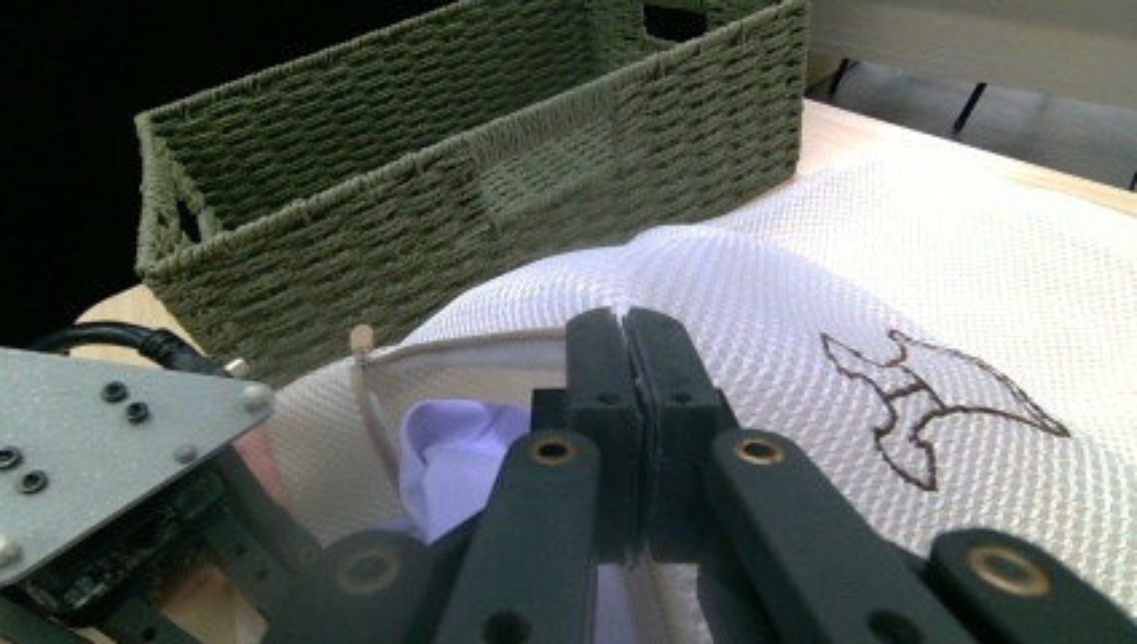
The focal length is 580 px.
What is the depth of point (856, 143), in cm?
42.0
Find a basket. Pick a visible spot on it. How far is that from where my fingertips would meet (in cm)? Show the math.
Where the fingertips would meet: at (613, 366), depth: about 11.2 cm
Basket: at (502, 132), depth: about 28.2 cm
Forward = object depth - fingertip depth = 28.2 - 11.2 = 17.0 cm
Right of the fingertips: about -4.0 cm
Down from the fingertips: about -10.0 cm
Total distance = sqrt(forward^2 + right^2 + down^2) = sqrt(17.0^2 + (-4.0)^2 + (-10.0)^2) = 20.1 cm
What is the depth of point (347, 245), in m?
0.270
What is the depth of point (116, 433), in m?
0.124
